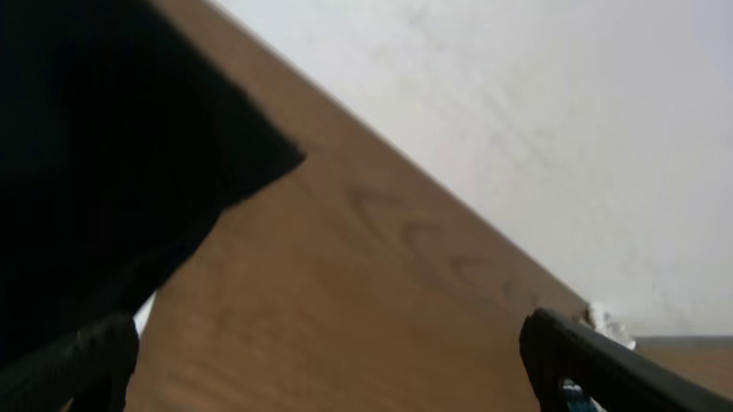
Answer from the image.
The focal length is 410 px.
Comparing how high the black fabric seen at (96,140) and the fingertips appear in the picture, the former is higher.
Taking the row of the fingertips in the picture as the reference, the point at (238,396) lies below it.
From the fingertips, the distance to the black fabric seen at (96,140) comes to 0.201 m.
